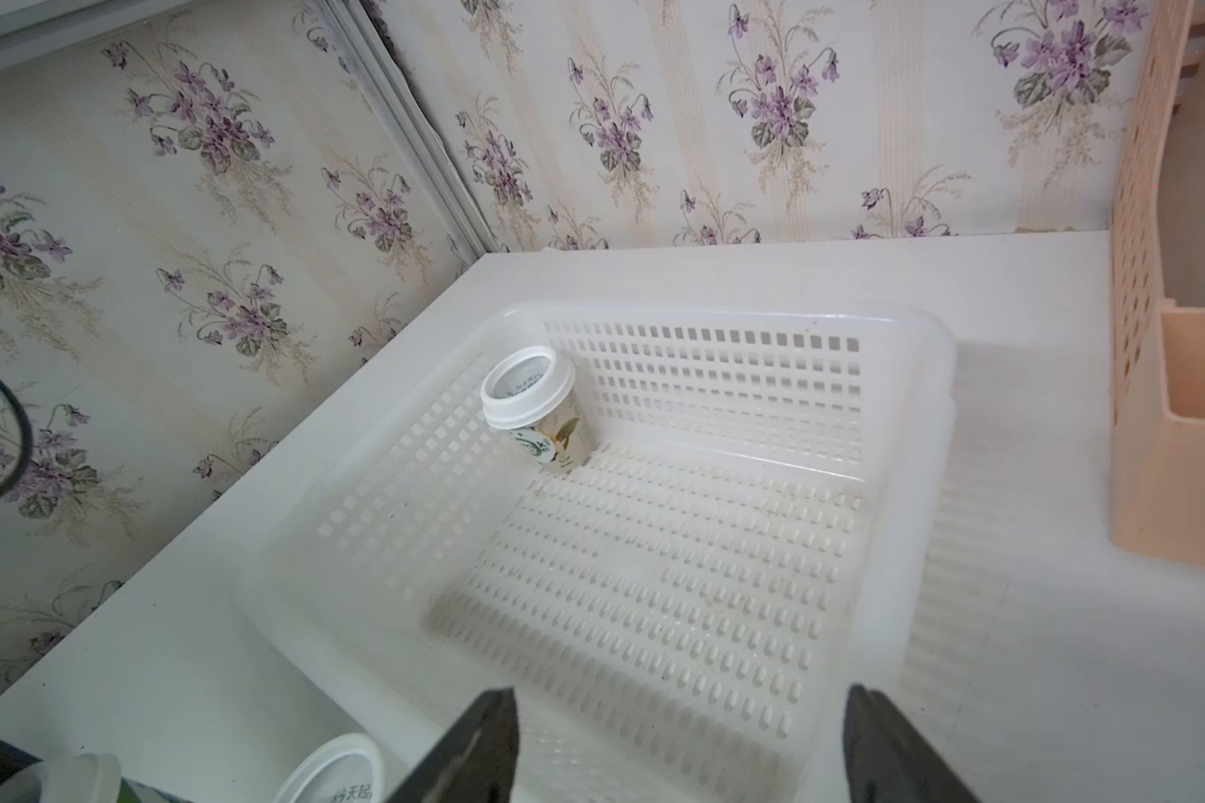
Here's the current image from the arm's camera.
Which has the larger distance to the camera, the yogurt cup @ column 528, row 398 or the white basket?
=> The yogurt cup is deeper.
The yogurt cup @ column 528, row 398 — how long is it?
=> Around 97 mm, longest side.
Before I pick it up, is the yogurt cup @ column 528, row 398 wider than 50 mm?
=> Yep.
